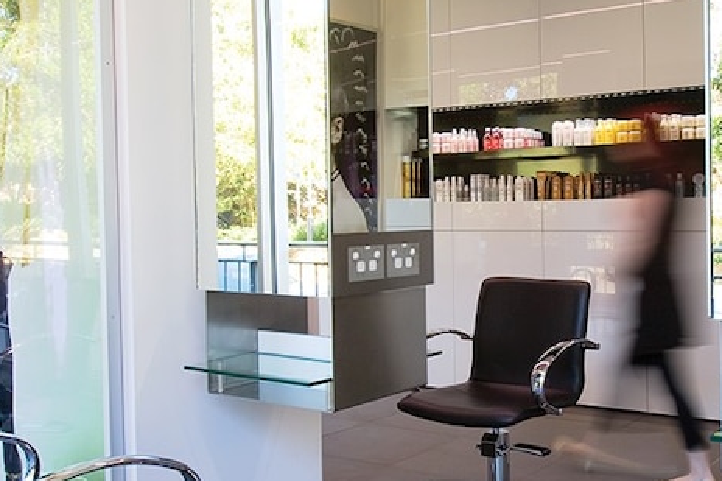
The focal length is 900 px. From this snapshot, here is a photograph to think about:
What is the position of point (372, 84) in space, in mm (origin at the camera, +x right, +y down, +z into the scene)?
(37, -462, 2675)

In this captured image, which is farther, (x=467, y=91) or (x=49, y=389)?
(x=467, y=91)

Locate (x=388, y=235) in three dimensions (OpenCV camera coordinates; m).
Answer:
(0.08, -0.01, 2.71)

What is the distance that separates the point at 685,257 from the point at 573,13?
5.77 ft

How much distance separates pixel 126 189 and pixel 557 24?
12.8 feet

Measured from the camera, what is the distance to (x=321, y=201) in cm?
263

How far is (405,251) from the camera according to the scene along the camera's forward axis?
279 cm

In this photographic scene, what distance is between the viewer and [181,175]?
276 centimetres

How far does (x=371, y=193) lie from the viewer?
8.74 feet

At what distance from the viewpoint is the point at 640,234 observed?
15.8ft

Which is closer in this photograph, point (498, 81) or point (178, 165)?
point (178, 165)

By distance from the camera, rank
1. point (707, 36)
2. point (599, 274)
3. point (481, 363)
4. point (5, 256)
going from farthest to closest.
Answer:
1. point (599, 274)
2. point (481, 363)
3. point (5, 256)
4. point (707, 36)

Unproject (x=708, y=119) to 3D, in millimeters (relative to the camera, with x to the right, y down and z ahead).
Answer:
(979, -342, 2467)

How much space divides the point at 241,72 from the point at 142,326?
2.72ft

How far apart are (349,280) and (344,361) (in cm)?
24

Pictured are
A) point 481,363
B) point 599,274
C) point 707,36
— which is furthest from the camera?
point 599,274

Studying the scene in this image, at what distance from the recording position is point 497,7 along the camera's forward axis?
6.05 meters

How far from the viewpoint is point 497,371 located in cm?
364

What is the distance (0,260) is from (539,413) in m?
1.87

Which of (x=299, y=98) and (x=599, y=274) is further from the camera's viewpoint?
(x=599, y=274)

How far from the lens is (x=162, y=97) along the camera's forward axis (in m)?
2.71

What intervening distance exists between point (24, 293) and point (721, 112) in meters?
2.18

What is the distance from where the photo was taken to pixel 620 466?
430 centimetres
